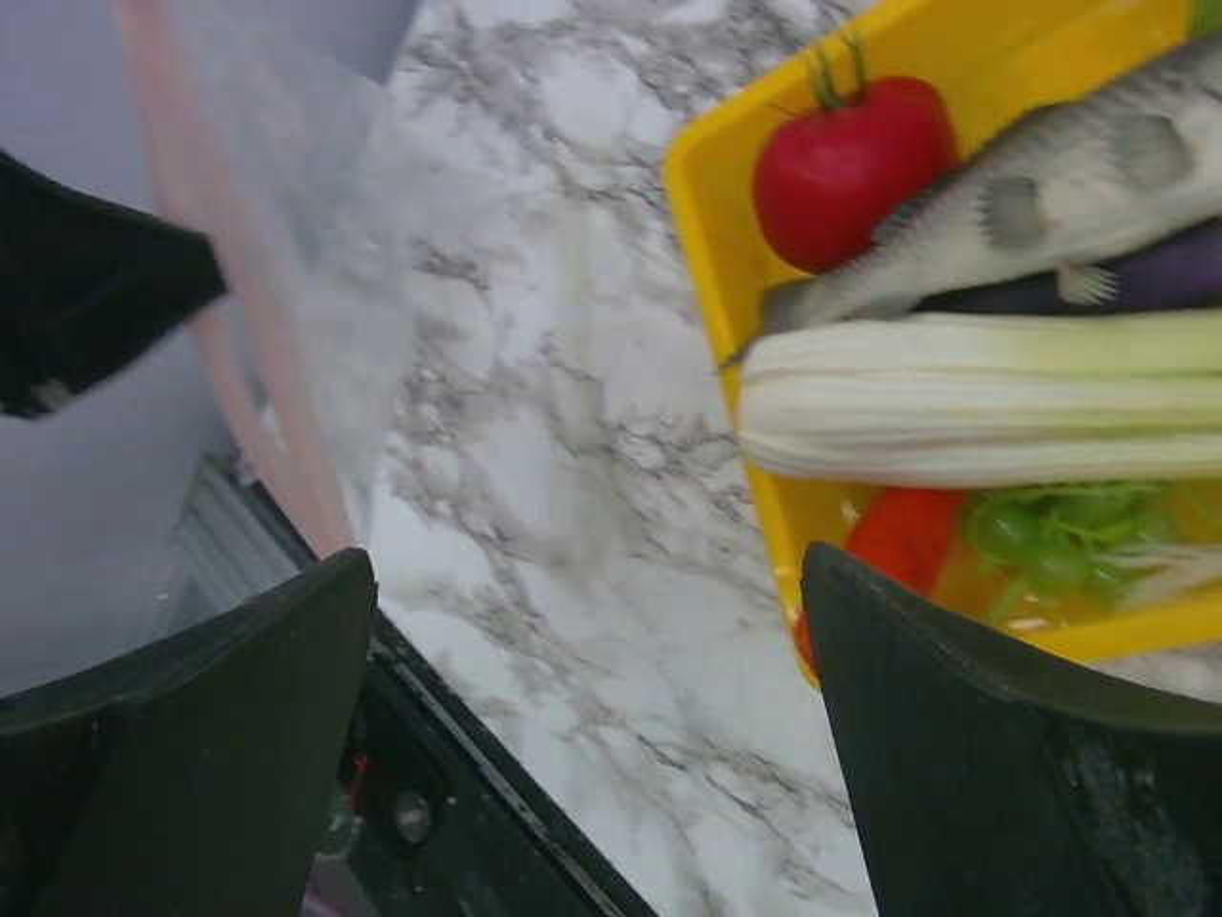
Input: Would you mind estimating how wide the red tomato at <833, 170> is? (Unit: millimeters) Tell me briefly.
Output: For the red tomato at <833, 170>, the width is 47 millimeters.
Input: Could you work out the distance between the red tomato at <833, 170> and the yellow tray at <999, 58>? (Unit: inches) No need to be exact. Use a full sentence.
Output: The direct distance between the red tomato at <833, 170> and the yellow tray at <999, 58> works out to 4 inches.
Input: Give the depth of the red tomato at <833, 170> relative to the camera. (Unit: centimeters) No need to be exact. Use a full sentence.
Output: The red tomato at <833, 170> has a depth from the camera of 27 centimeters.
